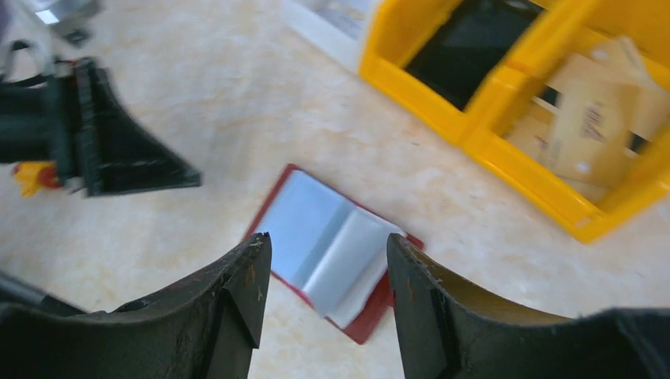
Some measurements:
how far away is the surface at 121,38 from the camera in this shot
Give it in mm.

approx. 473 millimetres

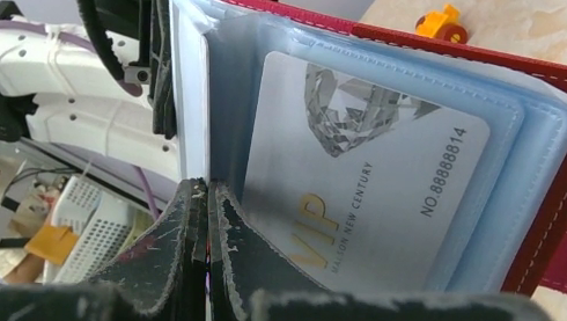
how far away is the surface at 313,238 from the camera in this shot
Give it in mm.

approx. 139 millimetres

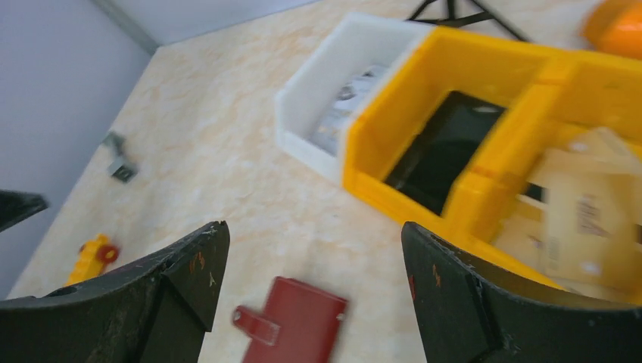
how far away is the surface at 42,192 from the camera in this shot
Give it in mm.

approx. 659 millimetres

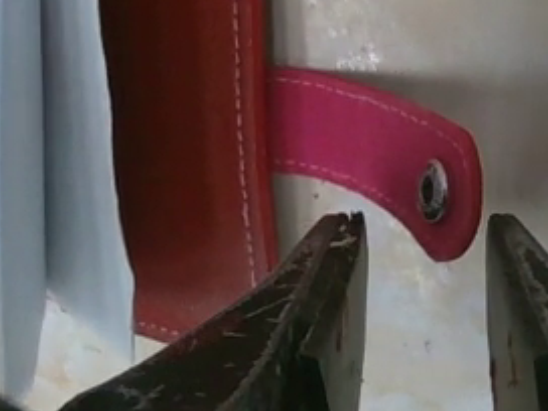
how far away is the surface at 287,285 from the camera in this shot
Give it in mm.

approx. 108 millimetres

